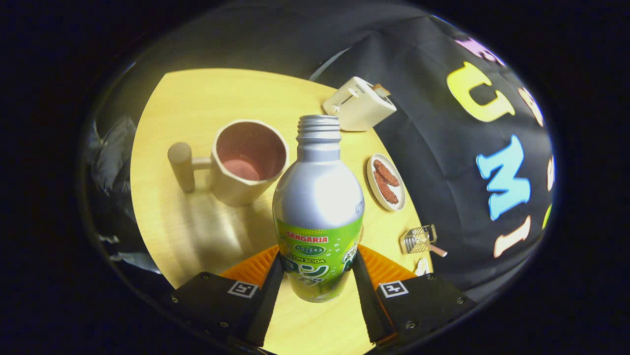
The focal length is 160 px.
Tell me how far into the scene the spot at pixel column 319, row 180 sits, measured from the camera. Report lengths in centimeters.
around 8.8 centimeters
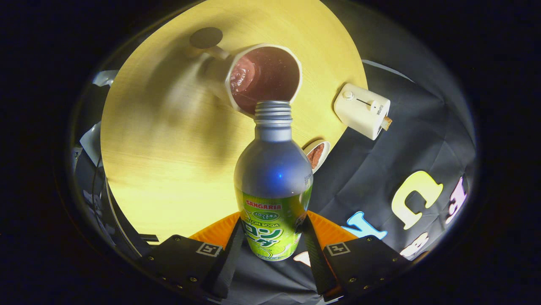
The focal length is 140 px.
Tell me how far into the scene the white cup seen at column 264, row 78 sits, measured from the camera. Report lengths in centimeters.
around 15.9 centimeters
